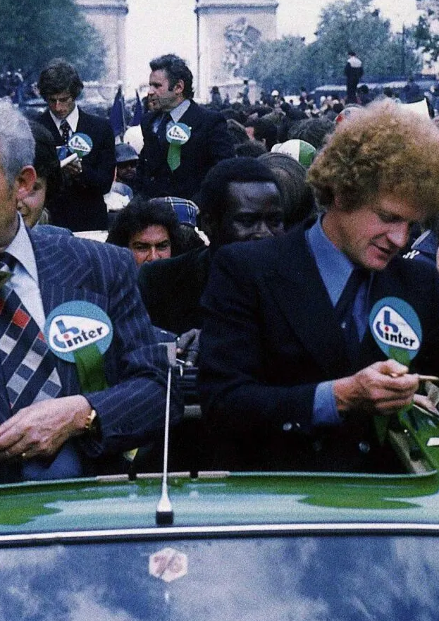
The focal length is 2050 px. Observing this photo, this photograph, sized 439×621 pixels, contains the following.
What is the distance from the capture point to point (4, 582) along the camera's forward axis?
3496 millimetres

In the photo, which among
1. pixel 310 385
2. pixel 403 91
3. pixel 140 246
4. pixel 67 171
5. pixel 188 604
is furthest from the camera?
pixel 403 91

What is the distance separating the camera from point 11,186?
503 cm

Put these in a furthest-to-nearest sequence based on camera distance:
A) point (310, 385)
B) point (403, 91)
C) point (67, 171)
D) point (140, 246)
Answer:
1. point (403, 91)
2. point (67, 171)
3. point (140, 246)
4. point (310, 385)

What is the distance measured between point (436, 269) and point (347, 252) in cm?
57

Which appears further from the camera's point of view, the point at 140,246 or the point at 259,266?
the point at 140,246

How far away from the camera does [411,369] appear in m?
5.09

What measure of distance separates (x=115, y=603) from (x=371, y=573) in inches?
17.4

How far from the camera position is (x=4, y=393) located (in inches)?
189

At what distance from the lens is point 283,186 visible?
820 cm

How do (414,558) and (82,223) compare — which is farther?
(82,223)

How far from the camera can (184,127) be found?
11.7 m

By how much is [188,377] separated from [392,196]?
87 cm

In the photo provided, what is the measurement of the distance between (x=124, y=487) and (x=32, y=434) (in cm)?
65

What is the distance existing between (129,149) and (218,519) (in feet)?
42.3

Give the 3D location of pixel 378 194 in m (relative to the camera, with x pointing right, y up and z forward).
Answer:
(0.37, 0.27, 4.79)

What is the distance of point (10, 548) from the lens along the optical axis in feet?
11.6

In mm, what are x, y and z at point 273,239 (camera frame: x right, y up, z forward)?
(128, 170, 4918)

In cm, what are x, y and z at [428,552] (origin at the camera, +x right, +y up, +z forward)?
(36, -42, 355)

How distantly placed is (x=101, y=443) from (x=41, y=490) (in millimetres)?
754

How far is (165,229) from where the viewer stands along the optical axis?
798 cm

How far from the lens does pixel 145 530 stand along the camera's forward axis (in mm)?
3533

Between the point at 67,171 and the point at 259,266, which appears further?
the point at 67,171
